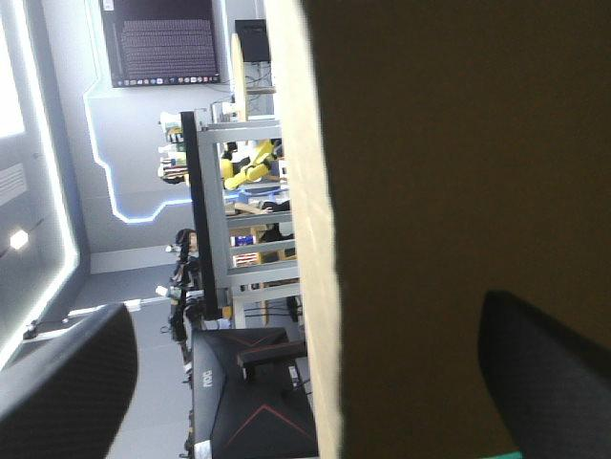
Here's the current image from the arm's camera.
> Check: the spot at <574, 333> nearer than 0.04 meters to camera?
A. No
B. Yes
A. No
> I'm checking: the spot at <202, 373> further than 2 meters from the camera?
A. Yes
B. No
B. No
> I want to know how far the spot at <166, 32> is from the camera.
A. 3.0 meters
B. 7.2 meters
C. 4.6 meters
C. 4.6 meters
